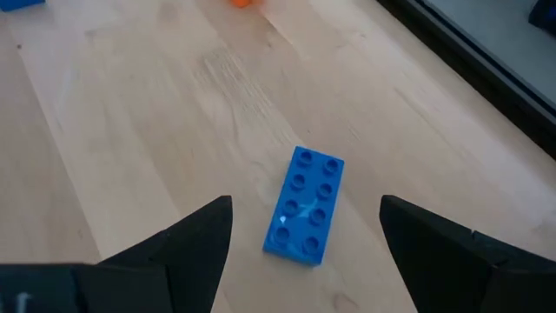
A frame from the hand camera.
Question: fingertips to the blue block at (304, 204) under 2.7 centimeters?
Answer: nope

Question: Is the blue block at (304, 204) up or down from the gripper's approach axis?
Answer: down

